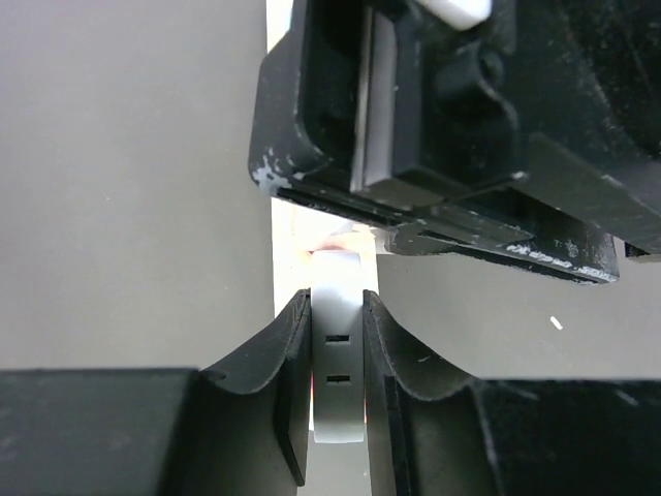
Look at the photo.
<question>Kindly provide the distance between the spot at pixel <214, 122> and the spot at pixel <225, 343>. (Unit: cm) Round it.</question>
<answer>14 centimeters</answer>
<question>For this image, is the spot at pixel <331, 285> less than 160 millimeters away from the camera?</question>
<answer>Yes</answer>
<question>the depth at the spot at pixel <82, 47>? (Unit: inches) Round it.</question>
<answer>11 inches</answer>
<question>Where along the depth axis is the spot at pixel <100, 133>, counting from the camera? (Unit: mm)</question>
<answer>268 millimeters</answer>
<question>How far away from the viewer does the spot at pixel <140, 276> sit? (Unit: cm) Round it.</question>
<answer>26 centimeters</answer>
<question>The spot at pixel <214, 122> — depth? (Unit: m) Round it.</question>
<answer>0.26 meters</answer>
